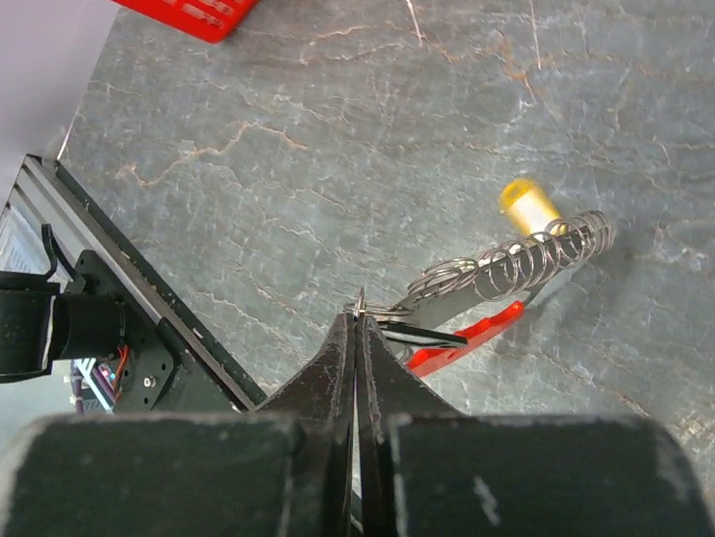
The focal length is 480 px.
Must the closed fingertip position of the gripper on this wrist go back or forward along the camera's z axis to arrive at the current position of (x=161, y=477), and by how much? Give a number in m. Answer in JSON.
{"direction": "back", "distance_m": 0.117}

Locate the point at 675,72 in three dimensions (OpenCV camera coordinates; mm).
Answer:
(175, -108, 261)

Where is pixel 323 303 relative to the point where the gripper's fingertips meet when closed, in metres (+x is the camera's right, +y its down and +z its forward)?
(-0.025, 0.009, 0.220)

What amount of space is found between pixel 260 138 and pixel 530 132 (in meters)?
0.228

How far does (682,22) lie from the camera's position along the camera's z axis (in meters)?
0.262

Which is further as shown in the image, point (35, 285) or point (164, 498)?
point (35, 285)

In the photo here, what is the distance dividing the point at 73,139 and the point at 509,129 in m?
0.527

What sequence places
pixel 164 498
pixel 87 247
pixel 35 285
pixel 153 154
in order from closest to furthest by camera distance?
pixel 164 498 → pixel 35 285 → pixel 153 154 → pixel 87 247

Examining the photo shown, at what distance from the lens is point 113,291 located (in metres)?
0.496

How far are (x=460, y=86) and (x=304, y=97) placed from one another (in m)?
0.135

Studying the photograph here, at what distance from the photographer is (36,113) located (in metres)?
0.615

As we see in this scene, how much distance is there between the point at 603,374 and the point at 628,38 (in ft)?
0.634

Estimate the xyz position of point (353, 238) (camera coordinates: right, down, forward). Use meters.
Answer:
(-0.003, -0.022, 0.360)

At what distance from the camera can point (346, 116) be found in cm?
37.3

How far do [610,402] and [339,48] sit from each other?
1.039 ft

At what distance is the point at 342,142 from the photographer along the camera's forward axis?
0.373 meters

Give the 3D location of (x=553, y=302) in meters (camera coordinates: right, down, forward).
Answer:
(0.116, 0.020, 0.283)

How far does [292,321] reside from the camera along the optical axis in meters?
0.383

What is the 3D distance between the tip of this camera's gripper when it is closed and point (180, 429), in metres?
0.116

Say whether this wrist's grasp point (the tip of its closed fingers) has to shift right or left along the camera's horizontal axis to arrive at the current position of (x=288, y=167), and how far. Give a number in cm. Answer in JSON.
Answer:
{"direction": "left", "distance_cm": 5.6}

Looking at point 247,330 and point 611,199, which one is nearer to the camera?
point 611,199

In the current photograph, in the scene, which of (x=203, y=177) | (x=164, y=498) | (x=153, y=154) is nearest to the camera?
(x=164, y=498)

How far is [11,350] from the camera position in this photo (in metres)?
0.372

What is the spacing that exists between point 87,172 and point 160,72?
0.153 m

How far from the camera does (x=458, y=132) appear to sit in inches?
12.76

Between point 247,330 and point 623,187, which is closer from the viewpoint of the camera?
point 623,187

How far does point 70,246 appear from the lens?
0.561 metres
